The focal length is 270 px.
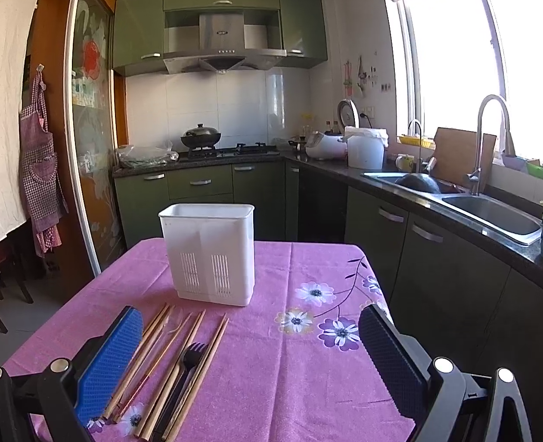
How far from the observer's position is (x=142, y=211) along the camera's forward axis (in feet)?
5.933

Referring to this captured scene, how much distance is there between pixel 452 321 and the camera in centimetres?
58.5

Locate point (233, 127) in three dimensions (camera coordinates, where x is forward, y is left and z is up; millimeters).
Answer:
(2308, 333, 858)

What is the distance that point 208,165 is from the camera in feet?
6.004

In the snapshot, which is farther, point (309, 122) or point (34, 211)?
point (309, 122)

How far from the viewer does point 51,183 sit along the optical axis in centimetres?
103.6

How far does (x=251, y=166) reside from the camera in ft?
6.284

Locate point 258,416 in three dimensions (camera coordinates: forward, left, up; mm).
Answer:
(231, 9, -211)

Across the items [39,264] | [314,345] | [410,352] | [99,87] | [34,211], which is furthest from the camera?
[39,264]

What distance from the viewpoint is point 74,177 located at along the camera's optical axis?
1084 mm

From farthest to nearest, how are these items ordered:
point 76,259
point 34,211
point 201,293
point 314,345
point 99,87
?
point 99,87 > point 76,259 > point 34,211 > point 201,293 > point 314,345

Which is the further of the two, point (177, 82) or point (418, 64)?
point (177, 82)

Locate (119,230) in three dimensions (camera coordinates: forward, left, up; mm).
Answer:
(1774, 1149, -63)

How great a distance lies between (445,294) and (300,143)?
69.97 inches

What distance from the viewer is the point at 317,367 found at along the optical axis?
0.982ft

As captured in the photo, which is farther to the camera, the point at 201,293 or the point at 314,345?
the point at 201,293

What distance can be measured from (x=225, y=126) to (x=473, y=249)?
2.194 meters

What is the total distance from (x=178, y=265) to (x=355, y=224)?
34.61 inches

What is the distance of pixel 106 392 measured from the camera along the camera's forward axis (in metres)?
0.065

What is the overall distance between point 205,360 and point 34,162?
138.4cm

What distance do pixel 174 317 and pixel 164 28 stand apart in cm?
212.5

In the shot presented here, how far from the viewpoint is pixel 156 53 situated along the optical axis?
5.220 feet

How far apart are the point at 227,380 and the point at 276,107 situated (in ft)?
8.022
